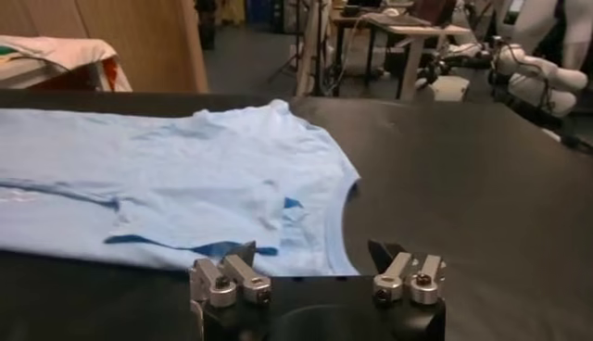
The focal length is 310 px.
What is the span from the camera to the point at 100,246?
0.302 m

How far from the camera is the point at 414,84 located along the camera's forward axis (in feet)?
6.243

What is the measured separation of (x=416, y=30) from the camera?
160.8cm

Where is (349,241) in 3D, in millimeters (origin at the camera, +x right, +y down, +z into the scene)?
(54, 69, 320)

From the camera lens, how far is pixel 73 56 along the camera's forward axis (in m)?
1.090

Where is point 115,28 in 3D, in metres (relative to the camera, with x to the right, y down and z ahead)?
(-1.140, -0.919, 1.881)

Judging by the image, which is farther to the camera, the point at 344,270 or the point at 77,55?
the point at 77,55

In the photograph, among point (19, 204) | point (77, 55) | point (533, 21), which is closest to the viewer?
point (19, 204)

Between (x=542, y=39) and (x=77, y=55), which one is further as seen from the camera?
(x=542, y=39)

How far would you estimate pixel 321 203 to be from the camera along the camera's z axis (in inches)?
14.15

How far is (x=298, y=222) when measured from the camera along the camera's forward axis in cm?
33.2

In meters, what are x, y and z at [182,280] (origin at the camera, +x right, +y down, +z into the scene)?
(-0.106, 0.095, 0.276)

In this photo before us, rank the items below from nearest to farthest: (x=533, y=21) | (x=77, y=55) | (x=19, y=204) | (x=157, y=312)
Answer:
1. (x=157, y=312)
2. (x=19, y=204)
3. (x=77, y=55)
4. (x=533, y=21)

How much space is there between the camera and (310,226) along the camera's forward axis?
0.328 m

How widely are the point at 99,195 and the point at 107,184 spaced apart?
0.023 meters

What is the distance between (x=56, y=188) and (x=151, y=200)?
13.6cm

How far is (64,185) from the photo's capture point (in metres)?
0.381

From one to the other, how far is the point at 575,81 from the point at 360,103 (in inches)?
63.20

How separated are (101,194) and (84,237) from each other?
0.227ft

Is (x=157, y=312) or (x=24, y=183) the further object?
(x=24, y=183)

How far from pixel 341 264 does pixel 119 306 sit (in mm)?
196

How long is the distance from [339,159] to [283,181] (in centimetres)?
9.4

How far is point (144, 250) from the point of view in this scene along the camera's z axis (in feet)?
0.962
